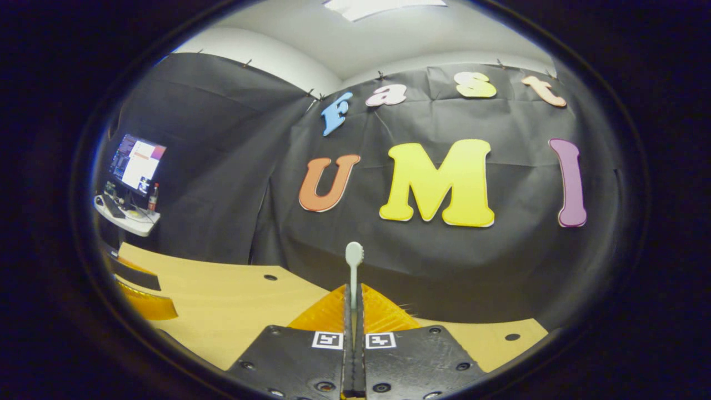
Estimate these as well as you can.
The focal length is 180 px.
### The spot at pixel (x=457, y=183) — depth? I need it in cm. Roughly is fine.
49 cm

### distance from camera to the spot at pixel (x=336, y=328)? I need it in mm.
78 mm

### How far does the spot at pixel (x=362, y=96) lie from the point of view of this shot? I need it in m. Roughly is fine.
0.96 m

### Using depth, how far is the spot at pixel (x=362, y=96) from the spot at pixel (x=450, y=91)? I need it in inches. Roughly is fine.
23 in

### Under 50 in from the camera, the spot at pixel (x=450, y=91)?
Yes

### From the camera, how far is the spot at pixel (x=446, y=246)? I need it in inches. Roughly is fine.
18 in

